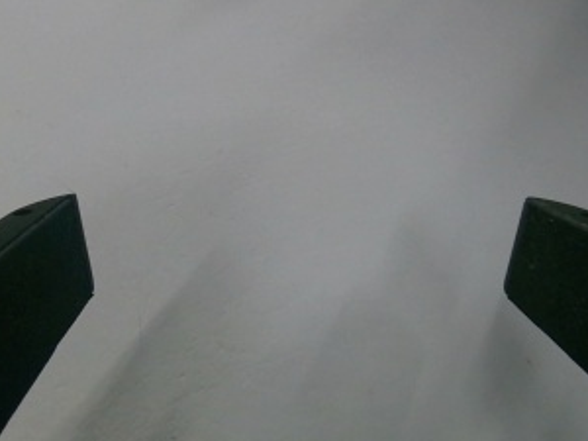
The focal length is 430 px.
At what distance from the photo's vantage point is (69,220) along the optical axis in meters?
0.077

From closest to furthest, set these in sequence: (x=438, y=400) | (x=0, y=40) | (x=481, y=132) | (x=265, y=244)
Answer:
(x=438, y=400), (x=265, y=244), (x=481, y=132), (x=0, y=40)

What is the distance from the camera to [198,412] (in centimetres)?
10.8

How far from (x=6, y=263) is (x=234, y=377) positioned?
0.219 feet

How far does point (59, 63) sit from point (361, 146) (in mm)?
135

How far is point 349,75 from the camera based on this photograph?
175mm

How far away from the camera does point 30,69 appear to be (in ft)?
0.580

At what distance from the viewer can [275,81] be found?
173 mm

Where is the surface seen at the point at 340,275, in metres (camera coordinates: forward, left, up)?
(0.129, -0.014, -0.016)

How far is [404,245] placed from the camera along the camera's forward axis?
0.441ft

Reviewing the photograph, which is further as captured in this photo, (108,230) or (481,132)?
(481,132)

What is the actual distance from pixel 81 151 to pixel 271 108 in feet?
0.240

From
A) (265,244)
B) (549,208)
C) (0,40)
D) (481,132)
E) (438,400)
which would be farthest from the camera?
(0,40)

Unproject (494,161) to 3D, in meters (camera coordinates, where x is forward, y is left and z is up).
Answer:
(0.152, -0.070, 0.021)

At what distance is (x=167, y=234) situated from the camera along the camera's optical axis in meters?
0.135

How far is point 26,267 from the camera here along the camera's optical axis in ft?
0.225

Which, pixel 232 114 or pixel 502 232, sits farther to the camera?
pixel 232 114

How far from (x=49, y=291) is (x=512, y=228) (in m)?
0.130

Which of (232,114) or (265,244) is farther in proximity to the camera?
(232,114)

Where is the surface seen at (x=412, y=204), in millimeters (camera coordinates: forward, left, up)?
(142, -39, 5)

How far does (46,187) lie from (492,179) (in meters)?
0.155

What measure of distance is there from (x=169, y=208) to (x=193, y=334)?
0.044 m

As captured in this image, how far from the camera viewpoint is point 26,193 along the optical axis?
14.3 centimetres
